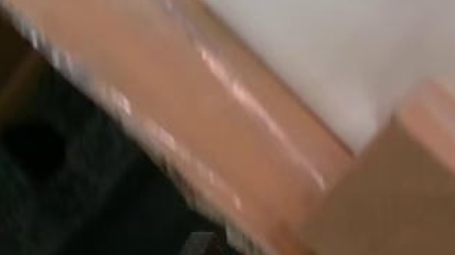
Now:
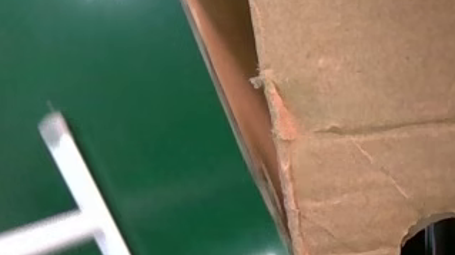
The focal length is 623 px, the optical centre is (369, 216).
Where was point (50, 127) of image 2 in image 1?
out of view
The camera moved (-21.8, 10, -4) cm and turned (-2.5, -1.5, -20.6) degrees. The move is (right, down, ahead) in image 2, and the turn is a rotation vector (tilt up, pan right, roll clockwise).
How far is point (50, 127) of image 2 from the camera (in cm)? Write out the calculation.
In image 1: out of view, so can't triangulate
Depth by eye ≈ 125.0 cm
